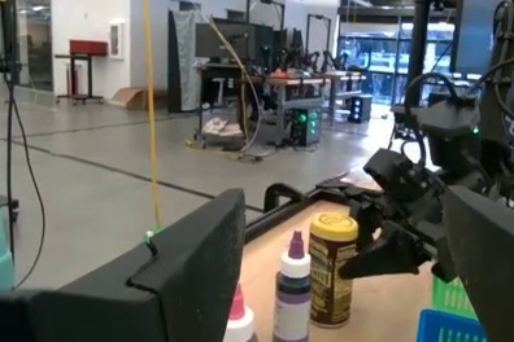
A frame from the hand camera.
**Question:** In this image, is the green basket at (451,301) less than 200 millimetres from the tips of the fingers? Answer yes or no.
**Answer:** No.

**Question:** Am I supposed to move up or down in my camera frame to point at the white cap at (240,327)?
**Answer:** Down.

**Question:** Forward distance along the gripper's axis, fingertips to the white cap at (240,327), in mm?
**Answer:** 123 millimetres.

